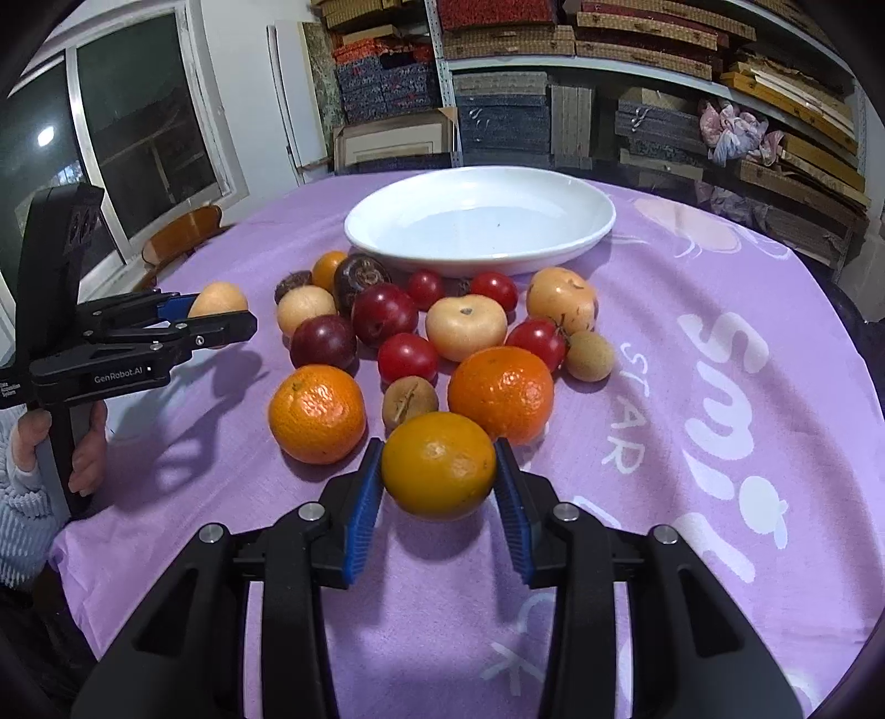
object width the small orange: 3.7 centimetres
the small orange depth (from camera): 9.9 centimetres
